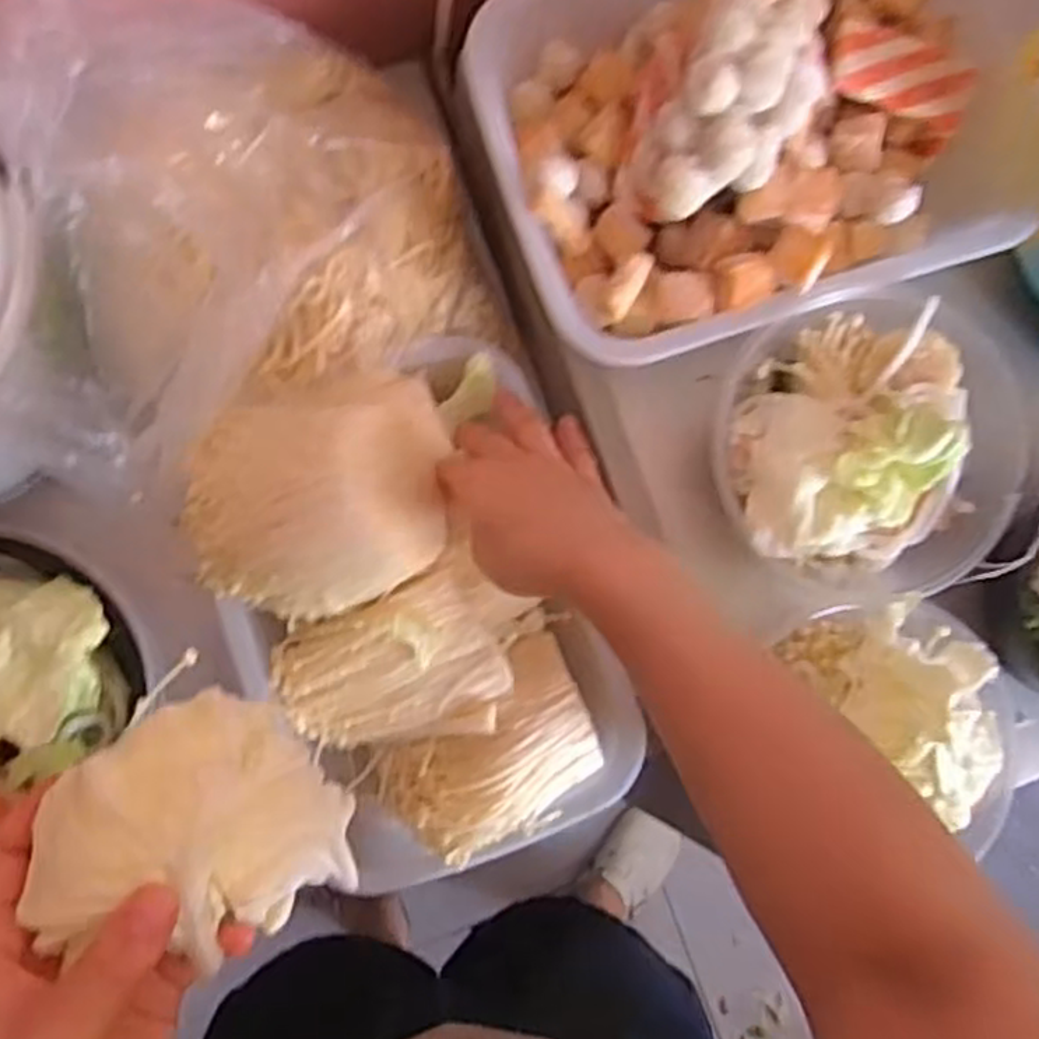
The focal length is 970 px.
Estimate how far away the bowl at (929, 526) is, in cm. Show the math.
Edges: (711, 446), (1028, 446)
Real span ~ 17.1 cm
Apparent span = 1028 - 711 = 317 px
Distance from the camera = focal length * real span / apparent span = 970 * 17.1 / 317 = 52.3 cm
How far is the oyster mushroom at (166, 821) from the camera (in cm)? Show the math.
Edges: (27, 873), (357, 873)
Real span ~ 11.5 cm
Apparent span = 357 - 27 = 330 px
Distance from the camera = focal length * real span / apparent span = 970 * 11.5 / 330 = 33.8 cm
